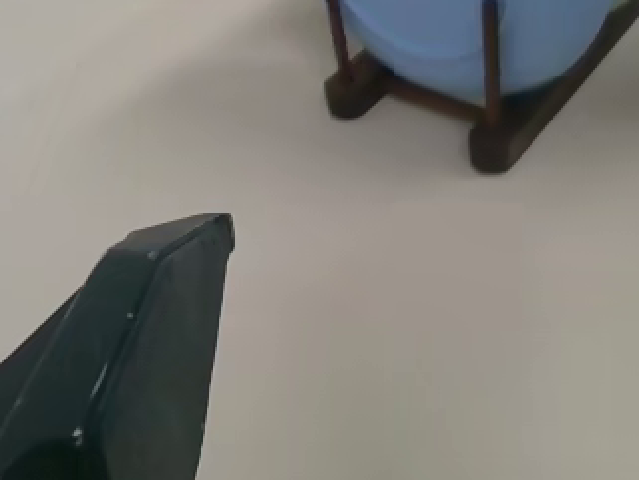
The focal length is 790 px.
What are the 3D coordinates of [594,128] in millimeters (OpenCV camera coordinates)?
(143, -58, 396)

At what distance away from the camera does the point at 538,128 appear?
1.285 feet

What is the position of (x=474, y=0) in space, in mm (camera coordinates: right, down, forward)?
(71, -110, 351)

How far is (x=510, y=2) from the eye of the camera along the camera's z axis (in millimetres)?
340

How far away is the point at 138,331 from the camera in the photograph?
2.79 inches

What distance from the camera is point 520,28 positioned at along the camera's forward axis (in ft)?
1.137

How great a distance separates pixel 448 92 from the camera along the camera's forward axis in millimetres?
414

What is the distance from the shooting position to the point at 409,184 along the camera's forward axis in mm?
392

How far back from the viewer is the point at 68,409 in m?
0.064

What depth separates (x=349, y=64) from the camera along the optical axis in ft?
1.394

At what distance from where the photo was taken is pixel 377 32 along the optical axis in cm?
40.1

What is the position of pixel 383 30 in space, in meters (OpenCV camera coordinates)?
(0.033, -0.109, 0.400)
